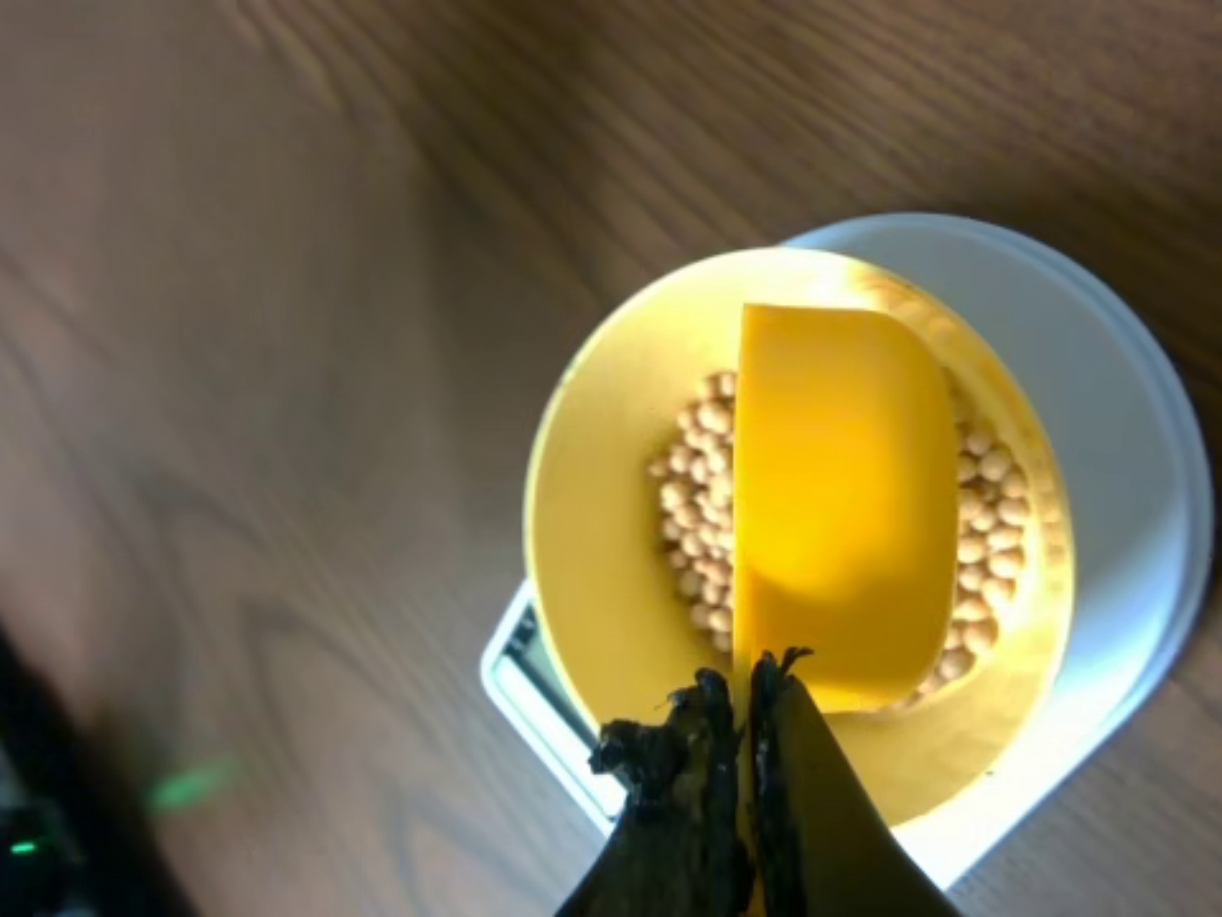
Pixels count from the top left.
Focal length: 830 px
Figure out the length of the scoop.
2.4 inches

